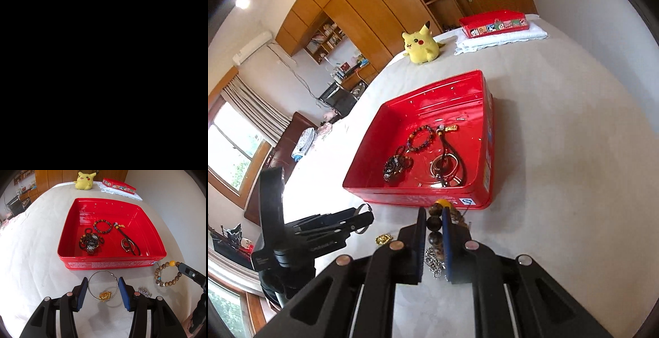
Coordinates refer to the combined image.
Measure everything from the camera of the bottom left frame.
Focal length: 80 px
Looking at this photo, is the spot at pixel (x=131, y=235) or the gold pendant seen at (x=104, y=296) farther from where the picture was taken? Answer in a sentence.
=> Looking at the spot at pixel (x=131, y=235) and the gold pendant seen at (x=104, y=296), the one further back is the spot at pixel (x=131, y=235).
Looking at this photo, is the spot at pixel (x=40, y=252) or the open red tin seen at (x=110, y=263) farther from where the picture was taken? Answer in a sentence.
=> Looking at the spot at pixel (x=40, y=252) and the open red tin seen at (x=110, y=263), the one further back is the spot at pixel (x=40, y=252).
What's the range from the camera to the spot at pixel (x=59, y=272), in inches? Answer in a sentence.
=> The range from the camera to the spot at pixel (x=59, y=272) is 6.3 inches.
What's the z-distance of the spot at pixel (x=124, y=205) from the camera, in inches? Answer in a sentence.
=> The z-distance from the camera to the spot at pixel (x=124, y=205) is 10.2 inches.
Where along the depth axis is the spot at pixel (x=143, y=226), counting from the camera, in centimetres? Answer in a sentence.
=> The estimated depth of the spot at pixel (x=143, y=226) from the camera is 25.7 centimetres.
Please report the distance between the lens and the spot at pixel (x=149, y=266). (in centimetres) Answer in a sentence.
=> Measured from the camera, the spot at pixel (x=149, y=266) is 20.6 centimetres away.
